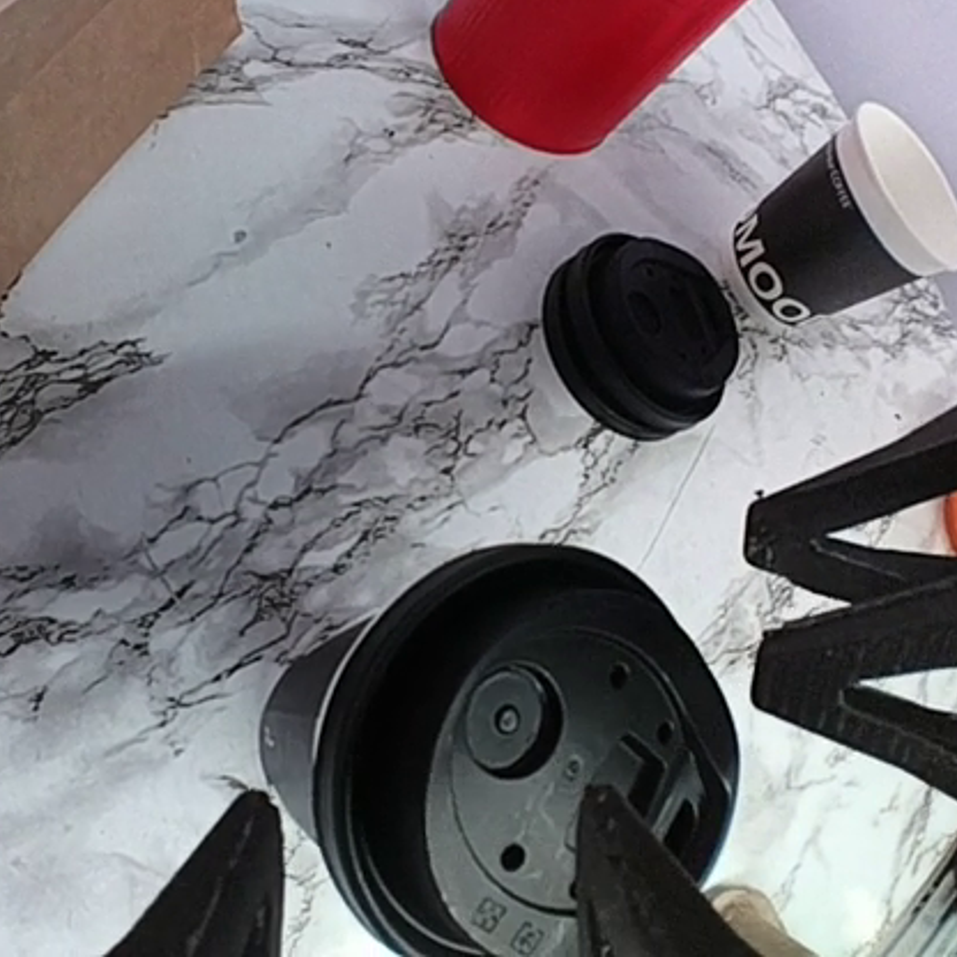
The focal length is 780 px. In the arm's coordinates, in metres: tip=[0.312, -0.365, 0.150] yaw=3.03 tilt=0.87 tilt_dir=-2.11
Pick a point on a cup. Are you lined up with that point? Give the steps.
Cup: pixel (863, 221)
Spot straight below the gripper: (363, 801)
Offset right in the image ≈ 0.239 m
Offset up in the image ≈ 0.197 m
Image right, in the arm's axes = (cos(yaw), sin(yaw)) = (cos(3.03), sin(3.03)) = (-0.994, 0.111)
Image up, in the arm's axes = (-sin(yaw), cos(yaw)) = (-0.111, -0.994)
Move = offset right * image right + offset up * image up = 0.239 * (-0.994, 0.111) + 0.197 * (-0.111, -0.994) = (-0.259, -0.169) m
Target = tip + move = (0.312, -0.365) + (-0.259, -0.169) = (0.053, -0.534) m
Length of the move = sqrt((-0.259)^2 + (-0.169)^2) = 0.309 m
Lined up (within 0.02 m)? 0.309 >= 0.02, so no
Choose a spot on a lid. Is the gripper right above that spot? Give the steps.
Lid: pixel (640, 323)
Spot straight below the gripper: (363, 801)
Offset right in the image ≈ 0.148 m
Offset up in the image ≈ 0.152 m
Image right, in the arm's axes = (cos(yaw), sin(yaw)) = (cos(3.03), sin(3.03)) = (-0.994, 0.111)
Image up, in the arm's axes = (-sin(yaw), cos(yaw)) = (-0.111, -0.994)
Move = offset right * image right + offset up * image up = 0.148 * (-0.994, 0.111) + 0.152 * (-0.111, -0.994) = (-0.164, -0.135) m
Target = tip + move = (0.312, -0.365) + (-0.164, -0.135) = (0.148, -0.500) m
Length of the move = sqrt((-0.164)^2 + (-0.135)^2) = 0.212 m
Lined up (within 0.02 m)? 0.212 >= 0.02, so no
